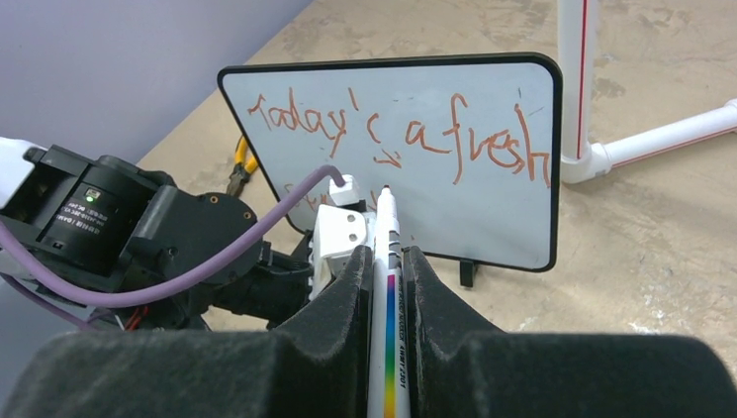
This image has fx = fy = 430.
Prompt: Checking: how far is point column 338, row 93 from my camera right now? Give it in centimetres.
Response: 34.8

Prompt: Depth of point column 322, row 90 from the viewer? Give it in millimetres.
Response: 353

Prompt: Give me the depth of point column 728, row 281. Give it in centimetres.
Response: 34.2

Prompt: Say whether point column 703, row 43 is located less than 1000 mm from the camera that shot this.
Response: Yep.

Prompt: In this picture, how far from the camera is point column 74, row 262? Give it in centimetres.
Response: 24.0

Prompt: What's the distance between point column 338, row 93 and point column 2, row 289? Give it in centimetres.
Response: 69.8

